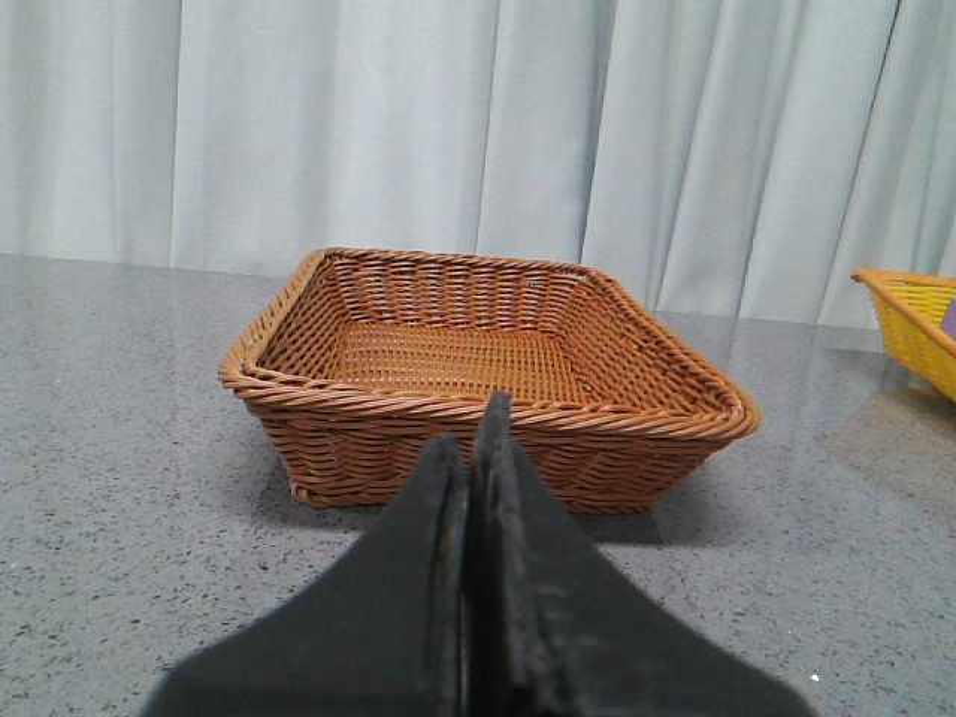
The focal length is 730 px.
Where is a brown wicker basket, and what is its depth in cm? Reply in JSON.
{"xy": [495, 374], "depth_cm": 51.2}
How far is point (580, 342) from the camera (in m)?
0.55
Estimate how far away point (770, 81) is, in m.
0.78
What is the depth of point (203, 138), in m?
0.74
